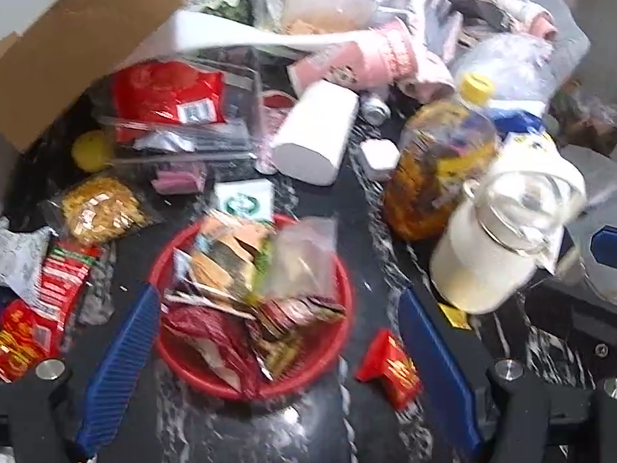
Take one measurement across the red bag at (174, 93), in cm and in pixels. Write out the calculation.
Real size ≈ 13.4 cm
Edges: (112, 93), (223, 93)
Size in pixels = 223 − 112 = 111 px
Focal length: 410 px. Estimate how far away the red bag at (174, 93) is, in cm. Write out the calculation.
Depth = focal length × real size / size in pixels = 410 × 13.4 / 111 = 49.5 cm
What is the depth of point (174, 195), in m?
0.48
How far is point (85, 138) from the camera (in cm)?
46.3
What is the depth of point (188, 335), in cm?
27.4
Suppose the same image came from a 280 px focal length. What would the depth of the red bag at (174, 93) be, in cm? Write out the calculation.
Depth = focal length × real size / size in pixels = 280 × 13.4 / 111 = 33.8 cm
